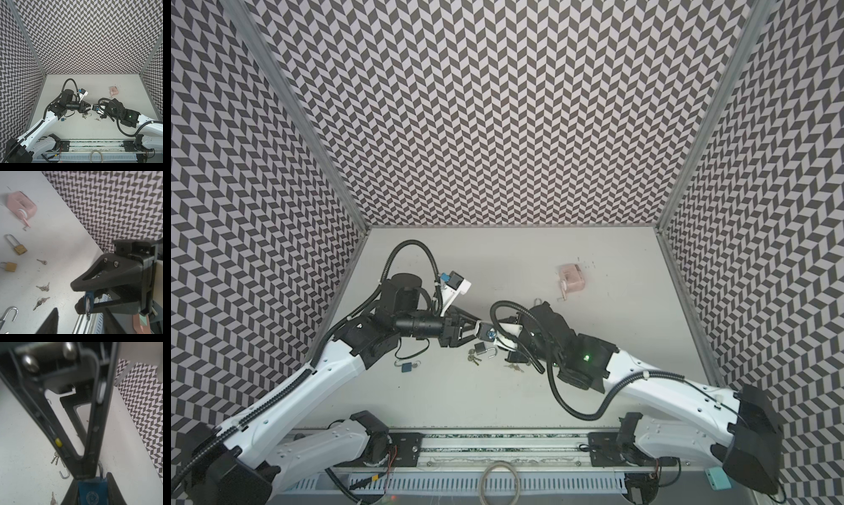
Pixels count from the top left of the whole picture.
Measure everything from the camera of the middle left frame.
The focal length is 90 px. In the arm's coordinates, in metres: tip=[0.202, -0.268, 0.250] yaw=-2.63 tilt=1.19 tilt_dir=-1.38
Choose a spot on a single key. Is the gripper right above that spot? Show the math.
Single key: pixel (42, 262)
Spot straight below the gripper: (25, 323)
Error right in the picture ≈ 0.003 m
Error up in the picture ≈ 0.182 m
Picture right, in the arm's axes = (cos(yaw), sin(yaw)) = (cos(-2.63), sin(-2.63)) = (-0.872, -0.490)
Picture up, in the arm's axes = (-sin(yaw), cos(yaw)) = (0.490, -0.872)
Move = error right × picture right + error up × picture up = 0.003 × (-0.872, -0.490) + 0.182 × (0.490, -0.872) = (0.087, -0.160) m
New position = tip + move = (0.202, -0.268) + (0.087, -0.160) = (0.289, -0.428) m
Distance to move = √(0.087² + (-0.160)²) = 0.182 m
Lined up (within 0.02 m)? 0.182 ≥ 0.02, so no
